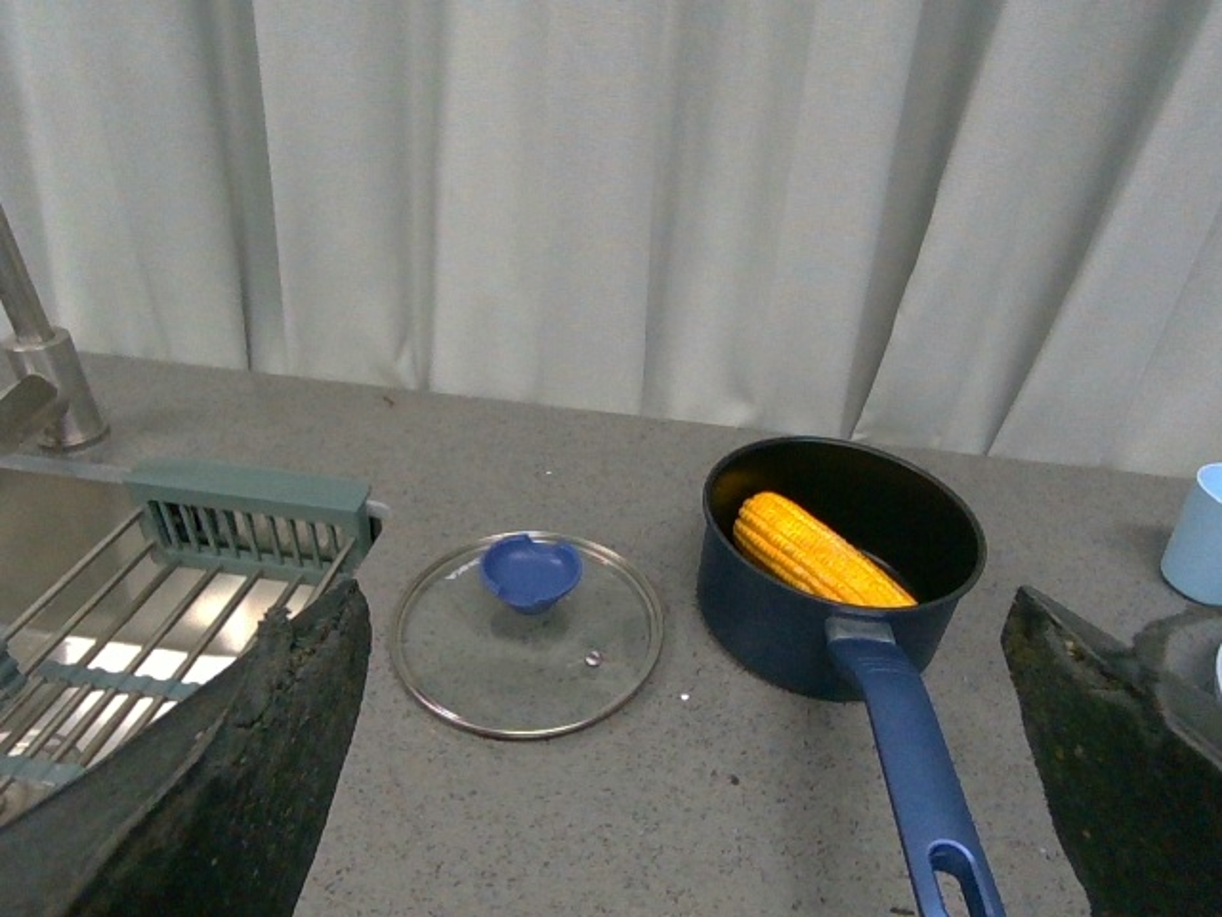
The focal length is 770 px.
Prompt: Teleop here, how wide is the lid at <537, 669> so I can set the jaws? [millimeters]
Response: It measures about 167 mm.

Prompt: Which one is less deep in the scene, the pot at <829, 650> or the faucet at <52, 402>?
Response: The pot.

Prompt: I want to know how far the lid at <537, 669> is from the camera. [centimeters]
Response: Looks like 45.6 cm.

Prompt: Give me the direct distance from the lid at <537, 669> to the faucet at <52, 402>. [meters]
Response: I'd say 0.441 m.

